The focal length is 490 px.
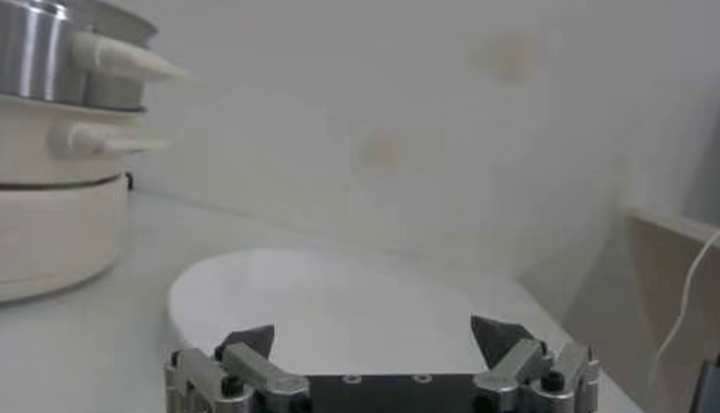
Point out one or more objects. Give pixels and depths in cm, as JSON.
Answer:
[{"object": "plate", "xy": [322, 292], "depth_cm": 50.0}]

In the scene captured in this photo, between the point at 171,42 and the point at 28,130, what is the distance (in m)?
0.457

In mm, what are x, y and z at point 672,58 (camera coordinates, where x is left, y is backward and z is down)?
(-444, -698, -210)

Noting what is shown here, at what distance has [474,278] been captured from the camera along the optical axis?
712mm

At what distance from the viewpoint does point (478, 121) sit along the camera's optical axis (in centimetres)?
71.7

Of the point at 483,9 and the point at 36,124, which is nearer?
the point at 36,124

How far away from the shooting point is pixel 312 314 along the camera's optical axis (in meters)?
0.446

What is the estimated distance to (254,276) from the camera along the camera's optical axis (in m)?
0.480

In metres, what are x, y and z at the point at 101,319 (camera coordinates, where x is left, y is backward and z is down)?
(0.196, -0.365, 0.086)

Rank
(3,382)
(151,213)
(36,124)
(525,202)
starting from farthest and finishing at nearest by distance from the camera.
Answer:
(525,202), (151,213), (36,124), (3,382)

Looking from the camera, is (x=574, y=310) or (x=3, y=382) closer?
(x=3, y=382)

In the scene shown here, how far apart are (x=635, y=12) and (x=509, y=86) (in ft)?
0.647

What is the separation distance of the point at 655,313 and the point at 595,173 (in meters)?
0.243

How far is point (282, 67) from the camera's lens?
716 mm

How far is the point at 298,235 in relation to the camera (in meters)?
0.727

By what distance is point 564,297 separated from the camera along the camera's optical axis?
760mm

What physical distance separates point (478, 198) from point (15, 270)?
22.91 inches

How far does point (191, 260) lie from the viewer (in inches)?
20.77
